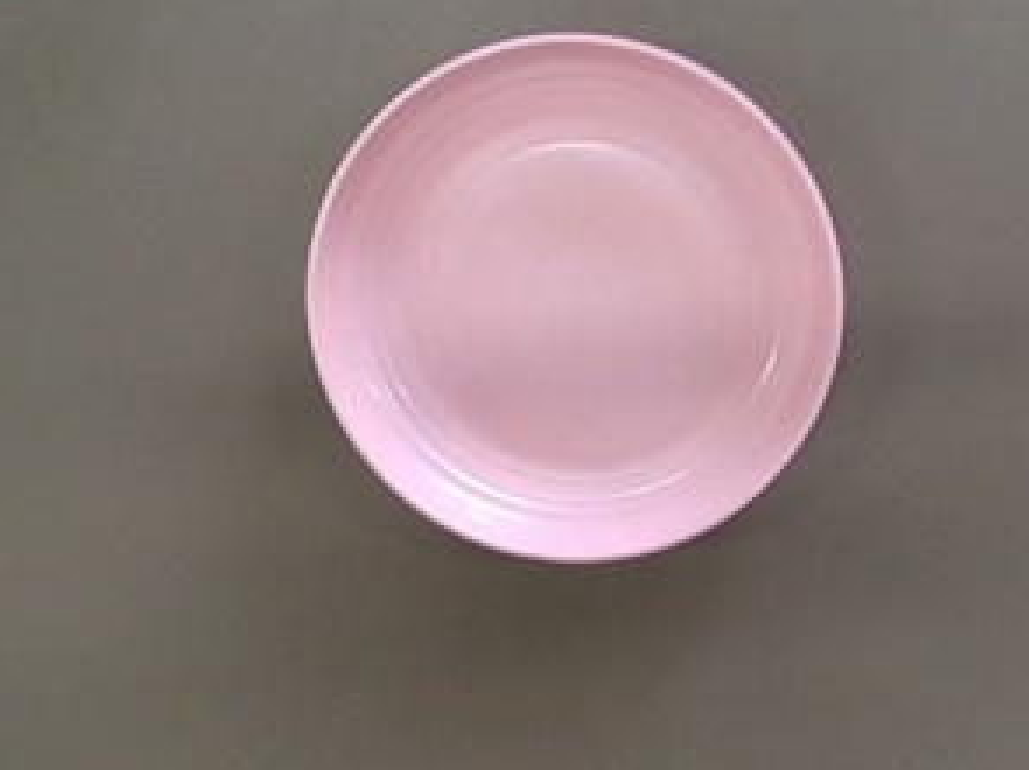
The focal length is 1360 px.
the pink plate at column 572, row 295 real width ... 19.8 cm
camera depth of the pink plate at column 572, row 295 ... 52.0 cm
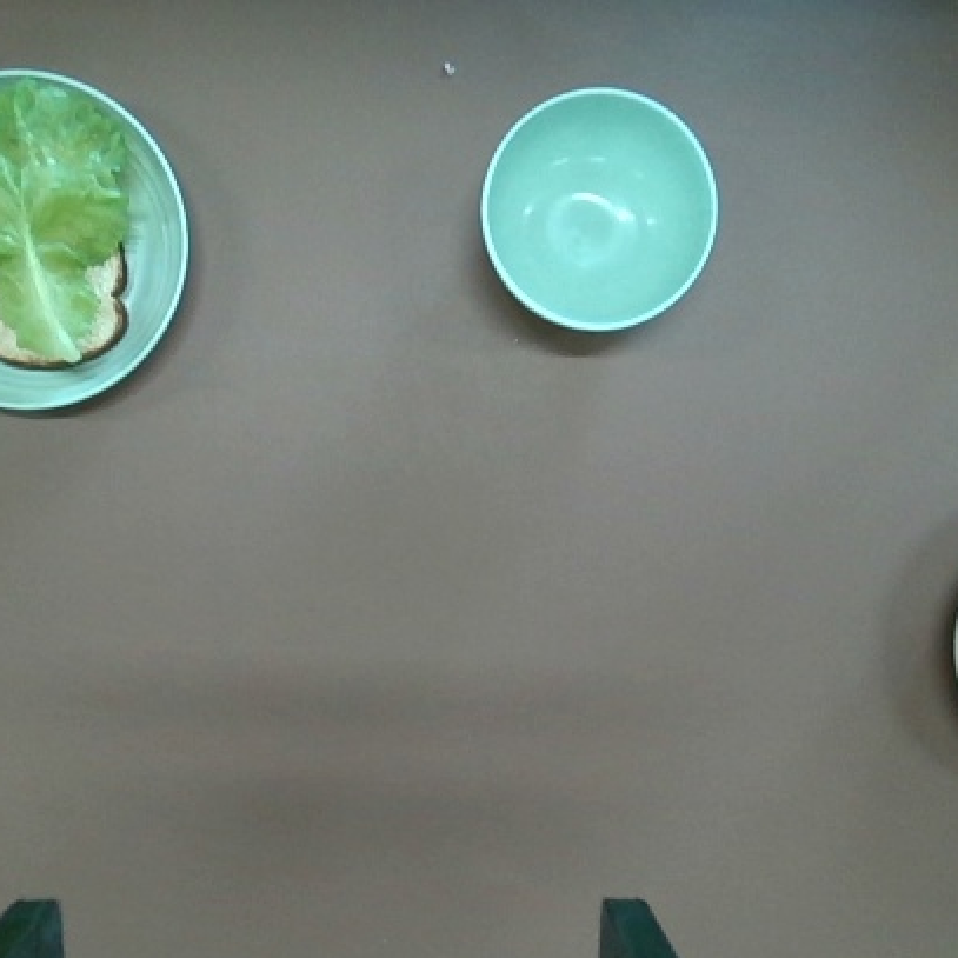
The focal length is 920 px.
the pale green bowl at column 599, row 208 real width ... 13.6 cm
camera depth of the pale green bowl at column 599, row 208 ... 55.3 cm
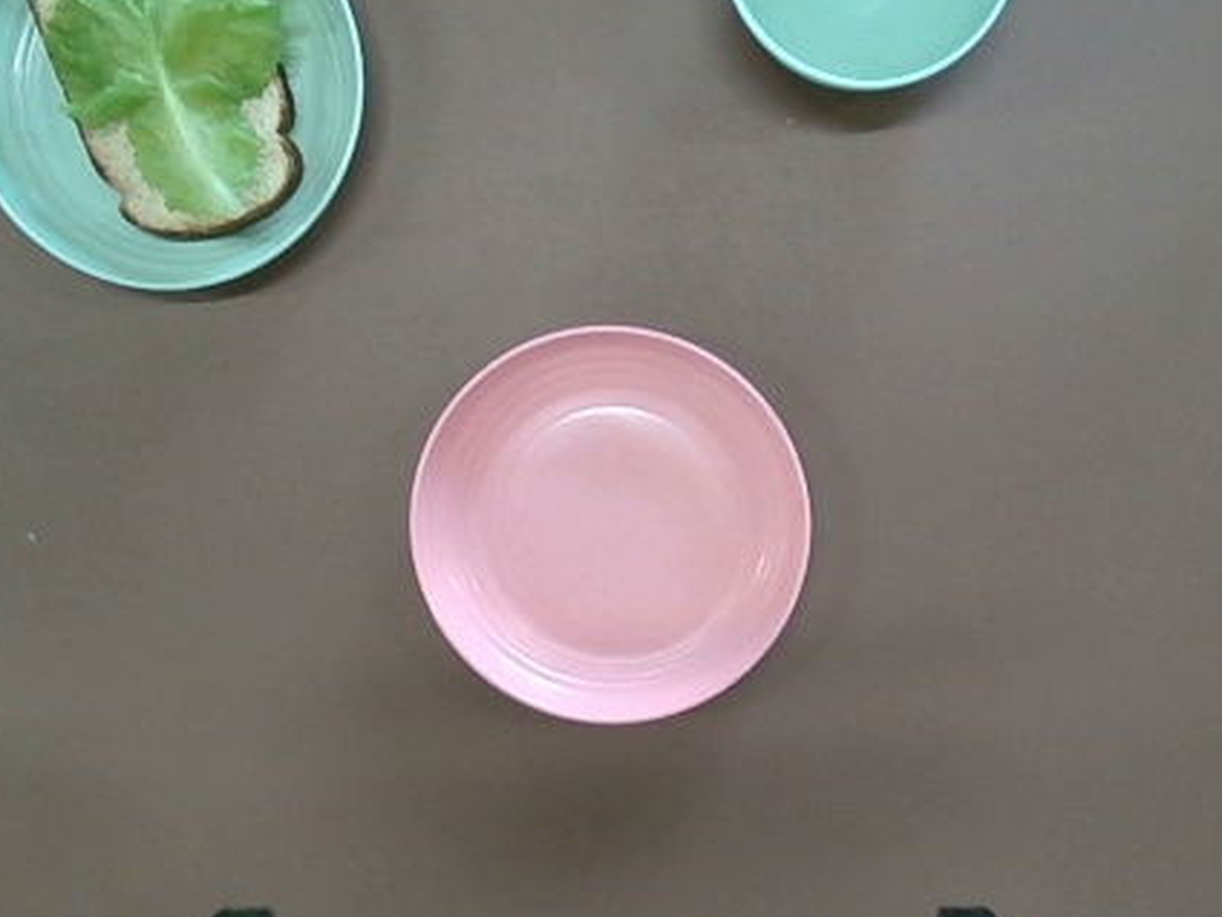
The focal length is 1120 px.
camera depth of the pink plate at column 609, row 526 ... 57.2 cm
